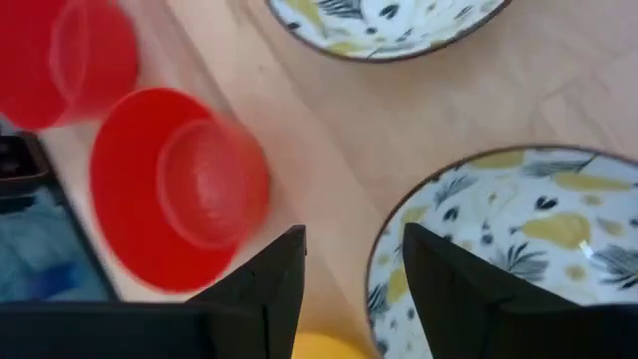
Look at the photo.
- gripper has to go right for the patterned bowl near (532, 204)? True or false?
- true
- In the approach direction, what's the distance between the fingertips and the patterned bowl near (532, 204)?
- 47mm
